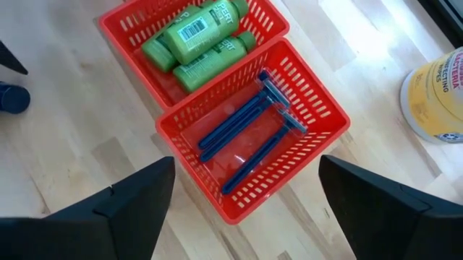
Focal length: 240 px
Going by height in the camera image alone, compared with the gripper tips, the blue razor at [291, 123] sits higher.
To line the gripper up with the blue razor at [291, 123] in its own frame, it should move 6 centimetres to the right and 3 centimetres down.
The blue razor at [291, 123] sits 17 centimetres from the gripper's fingertips.
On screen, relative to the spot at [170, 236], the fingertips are higher.
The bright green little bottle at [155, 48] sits 20 centimetres from the gripper's fingertips.
